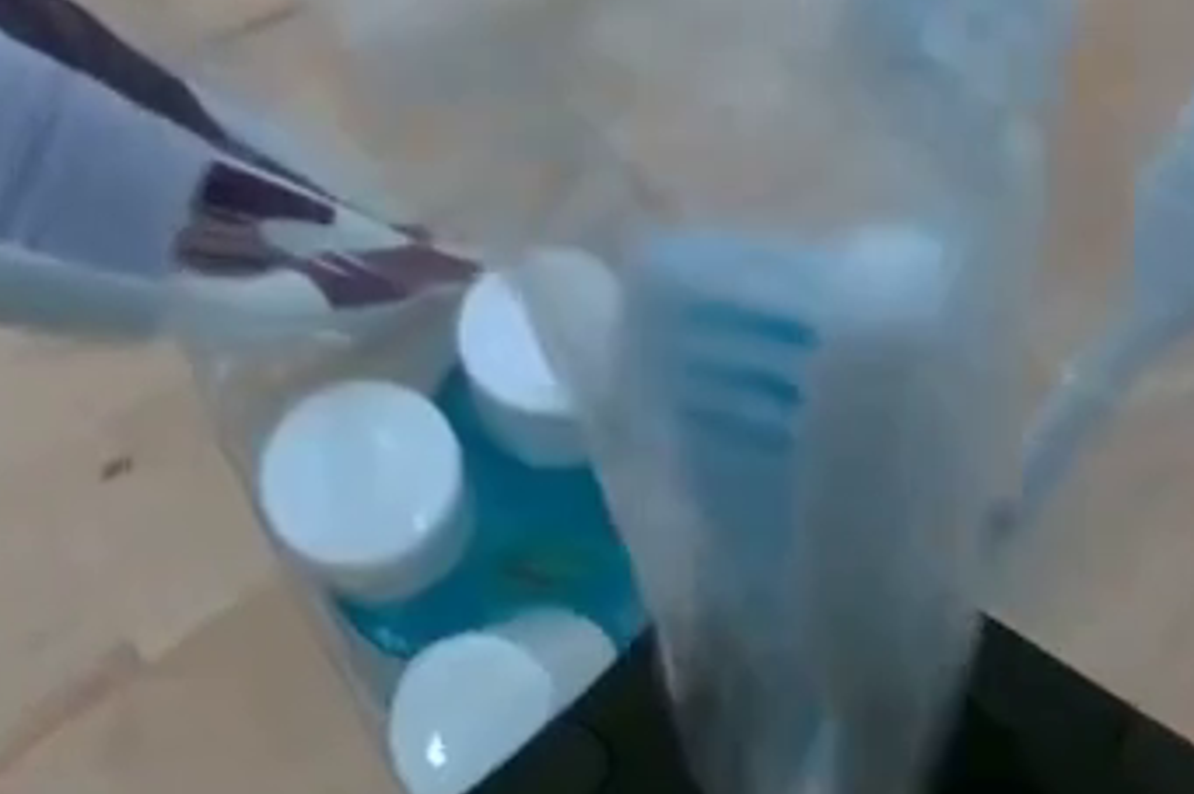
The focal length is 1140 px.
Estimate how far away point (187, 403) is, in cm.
23.0
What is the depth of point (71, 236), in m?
0.070
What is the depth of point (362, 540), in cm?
12.5
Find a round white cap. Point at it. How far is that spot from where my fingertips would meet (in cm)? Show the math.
Where the fingertips would meet: pixel (800, 608), depth ≈ 11.0 cm
Round white cap: pixel (362, 498), depth ≈ 12.6 cm
Ahead = object depth - fingertip depth = 12.6 - 11.0 = 1.6 cm
Right of the fingertips ≈ -4.7 cm
Down from the fingertips ≈ -0.9 cm
Distance = √(ahead² + right² + down²) = √(1.6² + (-4.7)² + (-0.9)²) = 5.0 cm
